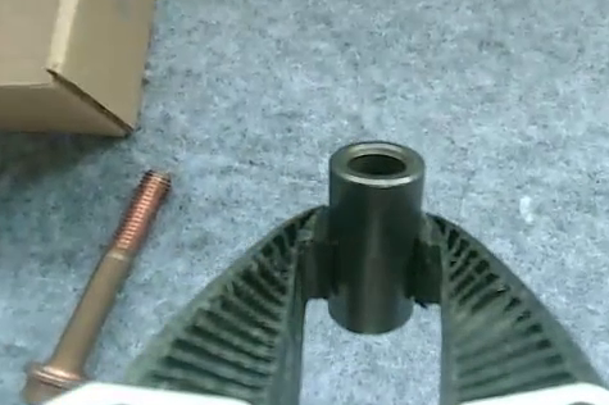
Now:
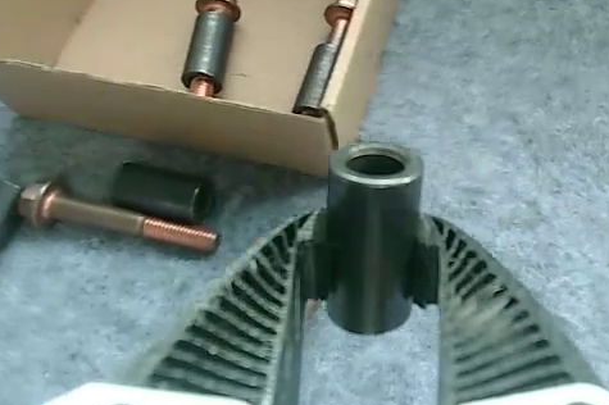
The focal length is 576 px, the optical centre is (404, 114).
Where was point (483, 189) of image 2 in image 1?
[299, 111]
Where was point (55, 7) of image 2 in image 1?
out of view
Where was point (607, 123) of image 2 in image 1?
[431, 7]
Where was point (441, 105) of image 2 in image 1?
[241, 20]
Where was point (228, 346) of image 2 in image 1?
on the gripper
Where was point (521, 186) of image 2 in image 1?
[340, 100]
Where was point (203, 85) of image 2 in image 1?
out of view
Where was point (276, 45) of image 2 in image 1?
out of view
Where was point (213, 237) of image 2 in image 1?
out of view
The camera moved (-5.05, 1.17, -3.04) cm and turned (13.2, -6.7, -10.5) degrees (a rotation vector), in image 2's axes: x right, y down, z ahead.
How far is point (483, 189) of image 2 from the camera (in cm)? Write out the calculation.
Match in image 1: (299, 111)
Lens distortion: small
Without the rotation = (299, 111) rotated by (-13.2, 6.7, 10.5) degrees = (356, 231)
Parallax in x = 356 − 483 = -127 px
Pixels from centre = 356 − 404 = -48 px
Depth = (focal length × move right − pixels from centre × move ahead) / parallax = (576 × (-5.05) − (-48) × (-3.04)) / (-127) = (-2908.8 − 145.92) / (-127) = -3054.72 / (-127) = 24.1 cm
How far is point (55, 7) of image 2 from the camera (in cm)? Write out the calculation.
Match in image 1: out of view, so can't triangulate
Estimated depth ≈ 26.5 cm
